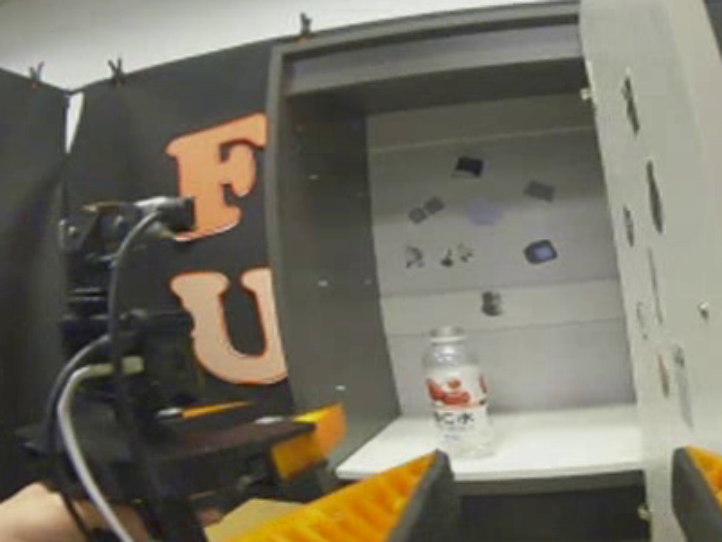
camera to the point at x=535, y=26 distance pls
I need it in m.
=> 0.597
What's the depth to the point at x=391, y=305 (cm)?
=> 96.4
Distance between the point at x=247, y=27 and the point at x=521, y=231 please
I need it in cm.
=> 171.7
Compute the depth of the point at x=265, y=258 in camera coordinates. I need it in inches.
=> 50.7
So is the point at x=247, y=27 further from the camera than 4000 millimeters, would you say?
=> No
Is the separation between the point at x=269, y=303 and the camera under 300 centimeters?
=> Yes
